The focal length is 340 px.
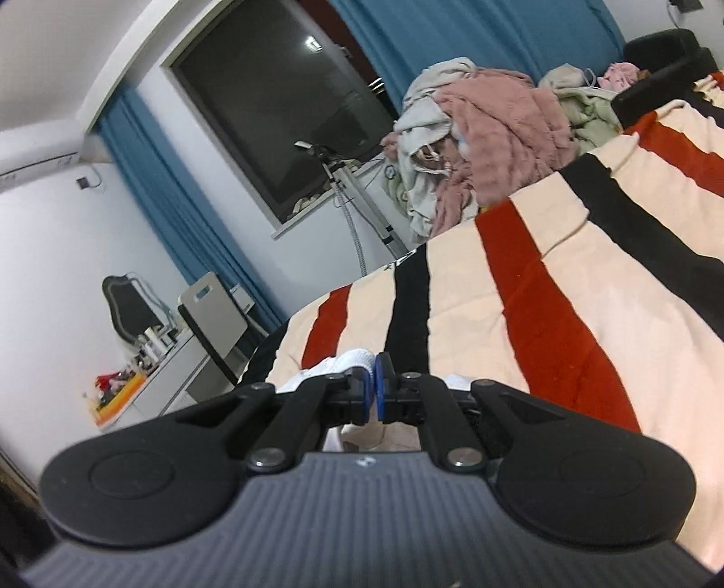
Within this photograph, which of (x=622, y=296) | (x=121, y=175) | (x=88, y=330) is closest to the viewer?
(x=622, y=296)

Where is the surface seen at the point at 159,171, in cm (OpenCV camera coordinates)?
(-136.9, -71.1, 180.7)

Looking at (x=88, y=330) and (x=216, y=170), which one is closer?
(x=88, y=330)

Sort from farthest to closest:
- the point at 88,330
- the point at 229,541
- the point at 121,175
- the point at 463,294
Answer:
the point at 121,175 > the point at 88,330 > the point at 463,294 > the point at 229,541

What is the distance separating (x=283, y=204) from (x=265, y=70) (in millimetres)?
860

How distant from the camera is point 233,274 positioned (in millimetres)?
2028

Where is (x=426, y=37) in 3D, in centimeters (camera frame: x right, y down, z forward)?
(28.7, -120.5, 133.3)

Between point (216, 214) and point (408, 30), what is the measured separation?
157.8 cm

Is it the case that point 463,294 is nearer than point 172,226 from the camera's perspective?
Yes

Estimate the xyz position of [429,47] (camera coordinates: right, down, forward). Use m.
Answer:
(0.302, -1.155, 1.355)

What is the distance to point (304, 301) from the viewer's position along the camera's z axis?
2.15 meters

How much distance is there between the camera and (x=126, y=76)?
60.33 inches

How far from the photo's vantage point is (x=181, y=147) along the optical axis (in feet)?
6.03

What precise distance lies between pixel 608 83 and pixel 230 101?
206.7cm

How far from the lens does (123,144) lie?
5.763 feet

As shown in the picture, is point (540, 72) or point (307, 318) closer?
point (307, 318)

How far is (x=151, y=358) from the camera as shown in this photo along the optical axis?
1436 mm

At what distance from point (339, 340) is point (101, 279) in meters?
1.70

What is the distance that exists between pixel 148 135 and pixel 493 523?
2469 mm

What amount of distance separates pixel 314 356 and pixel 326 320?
11.3 cm

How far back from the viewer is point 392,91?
4.837 ft

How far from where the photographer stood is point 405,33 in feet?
4.37

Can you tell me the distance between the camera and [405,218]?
1678 mm
